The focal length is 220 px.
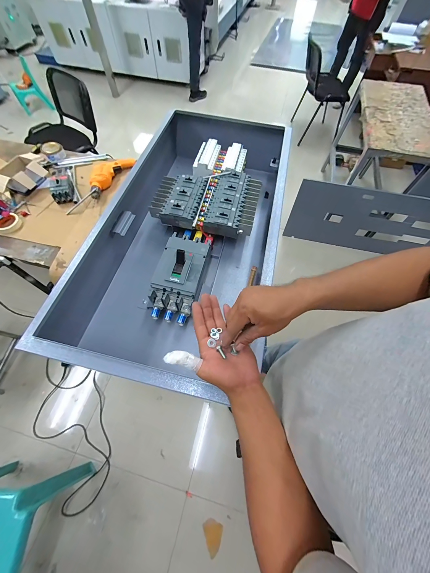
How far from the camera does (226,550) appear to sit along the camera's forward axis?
3.477 ft

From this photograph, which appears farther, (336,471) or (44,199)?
(44,199)

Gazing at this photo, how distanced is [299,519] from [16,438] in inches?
62.50

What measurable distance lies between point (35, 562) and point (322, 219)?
239.9 cm

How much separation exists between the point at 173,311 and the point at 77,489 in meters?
1.08

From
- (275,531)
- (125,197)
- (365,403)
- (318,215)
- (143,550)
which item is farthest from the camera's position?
(318,215)

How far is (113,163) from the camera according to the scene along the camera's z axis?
1.11 m

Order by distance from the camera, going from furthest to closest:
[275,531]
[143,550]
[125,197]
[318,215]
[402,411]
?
1. [318,215]
2. [143,550]
3. [125,197]
4. [275,531]
5. [402,411]

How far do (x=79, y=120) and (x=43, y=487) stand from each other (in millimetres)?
2341

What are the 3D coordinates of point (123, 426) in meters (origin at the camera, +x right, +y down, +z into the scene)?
(-0.488, 0.752, 1.187)

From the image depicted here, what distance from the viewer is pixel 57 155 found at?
4.093 ft

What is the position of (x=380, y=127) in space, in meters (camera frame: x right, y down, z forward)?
(0.963, -0.927, 1.292)

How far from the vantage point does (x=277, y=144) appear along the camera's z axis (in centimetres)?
94.4

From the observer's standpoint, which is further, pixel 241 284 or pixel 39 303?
pixel 39 303

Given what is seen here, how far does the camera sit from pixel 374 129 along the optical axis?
128.3 centimetres

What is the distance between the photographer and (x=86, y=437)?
116.4 centimetres

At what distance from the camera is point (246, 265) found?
89.1 cm

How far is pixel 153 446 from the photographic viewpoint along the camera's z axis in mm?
1155

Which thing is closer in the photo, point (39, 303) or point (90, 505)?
point (90, 505)

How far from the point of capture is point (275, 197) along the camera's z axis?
763mm

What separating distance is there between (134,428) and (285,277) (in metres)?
1.39

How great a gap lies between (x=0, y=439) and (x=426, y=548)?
1.79 metres

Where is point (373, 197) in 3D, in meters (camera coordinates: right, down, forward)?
(1.007, -0.568, 1.407)
